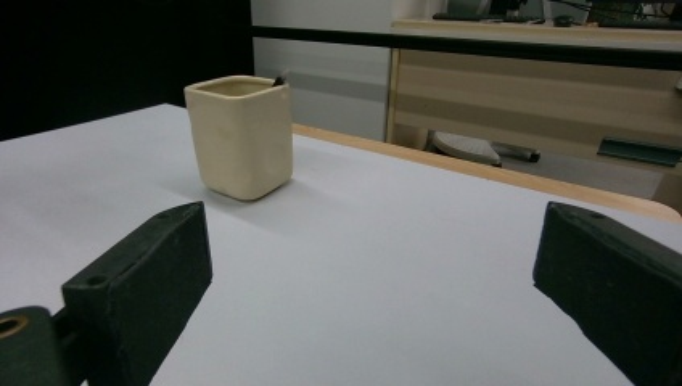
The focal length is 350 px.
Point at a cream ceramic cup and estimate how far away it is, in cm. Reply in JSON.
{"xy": [237, 108], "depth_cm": 30.0}
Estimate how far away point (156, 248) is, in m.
0.068
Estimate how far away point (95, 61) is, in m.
1.066
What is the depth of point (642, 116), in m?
1.126
